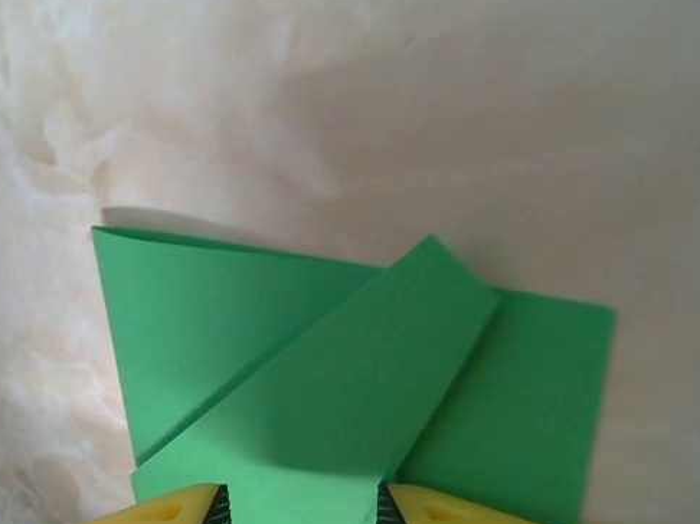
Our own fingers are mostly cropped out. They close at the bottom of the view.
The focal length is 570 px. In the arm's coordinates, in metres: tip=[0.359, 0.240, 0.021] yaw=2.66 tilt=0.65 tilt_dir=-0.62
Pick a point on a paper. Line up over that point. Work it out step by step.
Paper: at (287, 376)
Where the gripper would land: (333, 483)
Offset right in the picture ≈ -0.010 m
Offset up in the picture ≈ 0.019 m
Picture right, in the arm's axes = (cos(yaw), sin(yaw)) = (cos(2.66), sin(2.66)) = (-0.886, 0.463)
Picture up, in the arm's axes = (-sin(yaw), cos(yaw)) = (-0.463, -0.886)
Move = offset right × picture right + offset up × picture up = -0.010 × (-0.886, 0.463) + 0.019 × (-0.463, -0.886) = (0.000, -0.021) m
New position = tip + move = (0.359, 0.240) + (0.000, -0.021) = (0.359, 0.219) m
Length of the move = √(0.000² + (-0.021)²) = 0.021 m
Lined up before the move (within 0.02 m)? 0.021 ≥ 0.02, so no
